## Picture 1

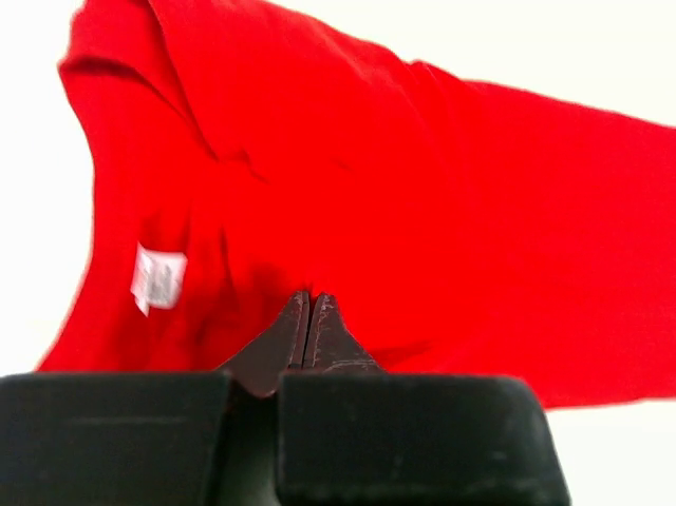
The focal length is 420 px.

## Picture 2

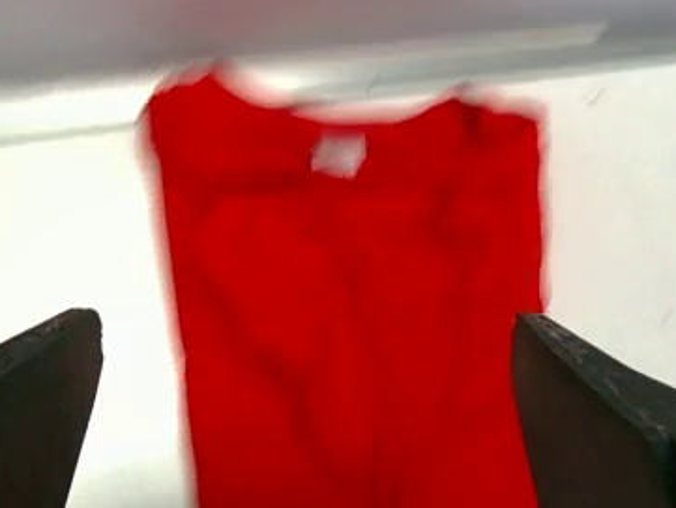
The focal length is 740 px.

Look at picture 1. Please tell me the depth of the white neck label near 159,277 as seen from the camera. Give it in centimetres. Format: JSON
{"estimate_cm": 19.5}

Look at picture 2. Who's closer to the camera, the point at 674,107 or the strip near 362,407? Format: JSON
{"estimate": "strip near 362,407"}

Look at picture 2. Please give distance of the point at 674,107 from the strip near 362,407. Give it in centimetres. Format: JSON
{"estimate_cm": 31.9}

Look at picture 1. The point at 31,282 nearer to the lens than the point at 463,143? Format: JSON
{"estimate": true}

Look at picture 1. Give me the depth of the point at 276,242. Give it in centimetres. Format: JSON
{"estimate_cm": 20.7}

